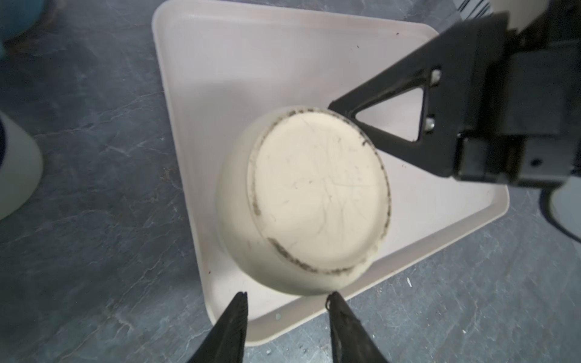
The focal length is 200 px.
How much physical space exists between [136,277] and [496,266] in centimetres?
38.0

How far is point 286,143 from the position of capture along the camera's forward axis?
86 millimetres

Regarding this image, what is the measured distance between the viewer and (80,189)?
0.449 ft

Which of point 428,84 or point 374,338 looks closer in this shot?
point 428,84

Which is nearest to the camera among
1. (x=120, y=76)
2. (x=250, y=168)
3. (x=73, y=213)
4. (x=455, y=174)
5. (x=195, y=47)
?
(x=250, y=168)

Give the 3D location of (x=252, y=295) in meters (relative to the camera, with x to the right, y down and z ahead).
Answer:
(-0.027, 0.078, 0.154)

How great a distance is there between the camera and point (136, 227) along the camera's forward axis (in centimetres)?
14.2

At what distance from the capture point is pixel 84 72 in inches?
6.04

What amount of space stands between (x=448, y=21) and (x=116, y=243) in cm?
54.1

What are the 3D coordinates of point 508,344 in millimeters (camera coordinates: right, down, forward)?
(250, 169, 230)

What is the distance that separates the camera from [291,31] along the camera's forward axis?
0.732ft

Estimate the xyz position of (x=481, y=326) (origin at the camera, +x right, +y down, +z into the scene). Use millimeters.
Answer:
(212, 145, 223)

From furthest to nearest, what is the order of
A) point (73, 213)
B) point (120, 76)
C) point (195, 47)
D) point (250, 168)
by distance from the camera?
point (195, 47) → point (120, 76) → point (73, 213) → point (250, 168)

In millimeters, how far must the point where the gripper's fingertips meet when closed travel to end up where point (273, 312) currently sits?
74

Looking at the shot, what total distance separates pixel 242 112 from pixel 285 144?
114 millimetres

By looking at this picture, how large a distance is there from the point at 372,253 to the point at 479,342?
246 millimetres

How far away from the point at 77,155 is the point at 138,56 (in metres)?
0.088

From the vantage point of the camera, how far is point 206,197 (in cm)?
15.8

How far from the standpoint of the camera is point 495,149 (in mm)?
90

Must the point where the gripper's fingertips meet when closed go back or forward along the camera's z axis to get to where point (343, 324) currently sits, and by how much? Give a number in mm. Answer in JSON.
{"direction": "back", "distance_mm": 23}

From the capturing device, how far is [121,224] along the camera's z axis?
5.51 inches

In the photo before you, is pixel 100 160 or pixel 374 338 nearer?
pixel 100 160

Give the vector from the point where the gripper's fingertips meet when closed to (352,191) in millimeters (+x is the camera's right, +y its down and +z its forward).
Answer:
(30, -48, 1)

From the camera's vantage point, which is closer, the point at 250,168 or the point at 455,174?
the point at 250,168

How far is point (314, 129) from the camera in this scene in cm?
9.3

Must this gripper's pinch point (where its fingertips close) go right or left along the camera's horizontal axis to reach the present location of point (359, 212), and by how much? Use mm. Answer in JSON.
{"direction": "right", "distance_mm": 34}

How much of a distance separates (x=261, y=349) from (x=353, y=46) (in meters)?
0.308
